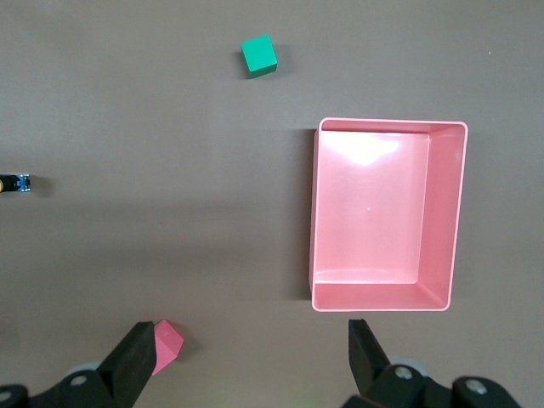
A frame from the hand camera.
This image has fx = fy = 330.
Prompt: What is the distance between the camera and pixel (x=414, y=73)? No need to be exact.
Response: roughly 60 cm

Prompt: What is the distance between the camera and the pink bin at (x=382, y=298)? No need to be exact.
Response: roughly 60 cm

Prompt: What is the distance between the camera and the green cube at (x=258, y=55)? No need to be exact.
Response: roughly 54 cm

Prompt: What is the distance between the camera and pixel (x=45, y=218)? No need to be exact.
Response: roughly 62 cm

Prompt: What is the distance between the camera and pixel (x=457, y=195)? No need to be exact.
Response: roughly 55 cm

